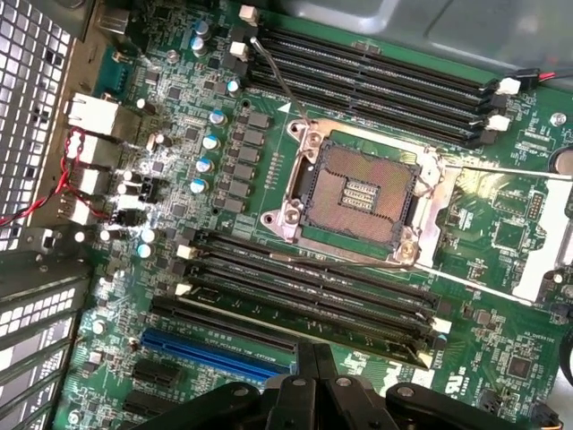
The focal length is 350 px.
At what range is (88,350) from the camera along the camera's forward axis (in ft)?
0.716

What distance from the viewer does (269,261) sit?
21.3cm

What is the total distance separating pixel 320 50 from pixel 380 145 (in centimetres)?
6.6

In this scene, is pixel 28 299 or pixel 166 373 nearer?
pixel 28 299

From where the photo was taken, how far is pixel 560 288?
208 mm

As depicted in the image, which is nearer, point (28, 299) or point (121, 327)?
point (28, 299)

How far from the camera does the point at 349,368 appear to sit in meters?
0.213

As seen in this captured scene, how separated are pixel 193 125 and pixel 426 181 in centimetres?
14.2

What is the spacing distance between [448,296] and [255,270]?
11.7 cm

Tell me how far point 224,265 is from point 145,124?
0.098 metres

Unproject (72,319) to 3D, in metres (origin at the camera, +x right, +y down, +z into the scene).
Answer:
(-0.129, 0.061, 0.211)

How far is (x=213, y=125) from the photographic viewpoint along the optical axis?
0.212m

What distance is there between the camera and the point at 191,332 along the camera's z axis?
216 millimetres

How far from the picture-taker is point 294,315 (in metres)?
0.201

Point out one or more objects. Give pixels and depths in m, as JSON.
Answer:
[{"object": "processor socket", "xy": [358, 193], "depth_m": 0.209}]

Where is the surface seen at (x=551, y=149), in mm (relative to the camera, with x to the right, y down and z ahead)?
(156, -41, 205)

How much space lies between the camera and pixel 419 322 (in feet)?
0.672
